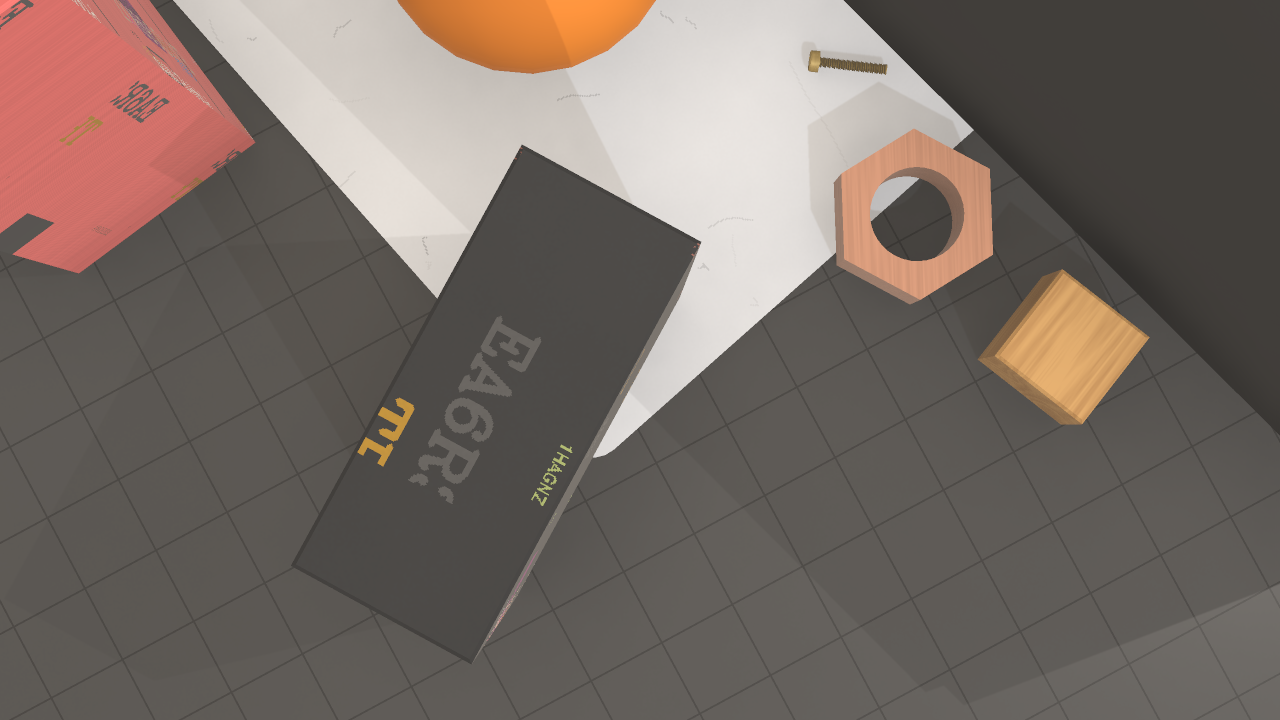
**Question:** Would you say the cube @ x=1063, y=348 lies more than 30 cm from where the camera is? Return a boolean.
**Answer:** true

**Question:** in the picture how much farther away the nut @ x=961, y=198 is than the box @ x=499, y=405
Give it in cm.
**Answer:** My estimate is 15.1 cm.

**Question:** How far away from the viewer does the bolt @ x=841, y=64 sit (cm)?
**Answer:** That's 56.7 cm.

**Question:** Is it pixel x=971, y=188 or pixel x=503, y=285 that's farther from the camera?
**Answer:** Pixel x=971, y=188 is more distant.

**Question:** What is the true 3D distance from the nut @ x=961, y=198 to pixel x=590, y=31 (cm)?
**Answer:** Best guess: 10.7 cm.

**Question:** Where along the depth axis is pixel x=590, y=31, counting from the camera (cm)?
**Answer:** 52.0 cm or so.

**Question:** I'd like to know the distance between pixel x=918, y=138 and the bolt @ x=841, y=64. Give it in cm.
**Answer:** Somewhere around 3.3 cm.

